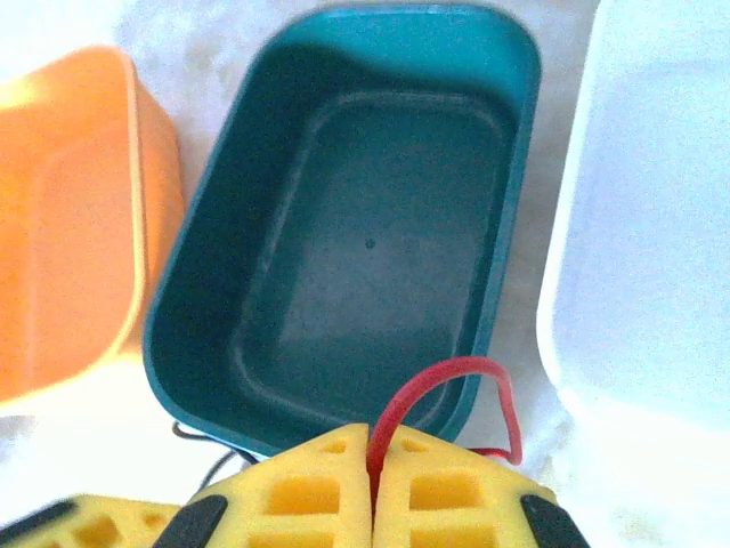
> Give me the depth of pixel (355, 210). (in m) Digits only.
0.287
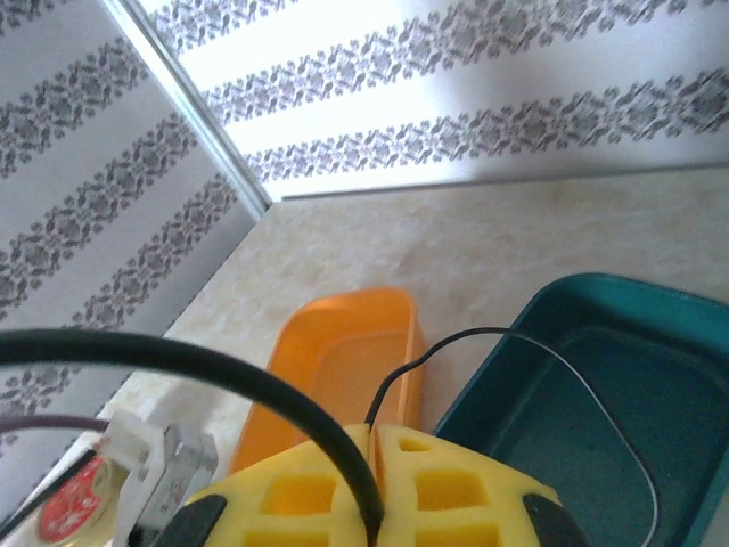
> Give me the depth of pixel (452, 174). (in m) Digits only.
0.685
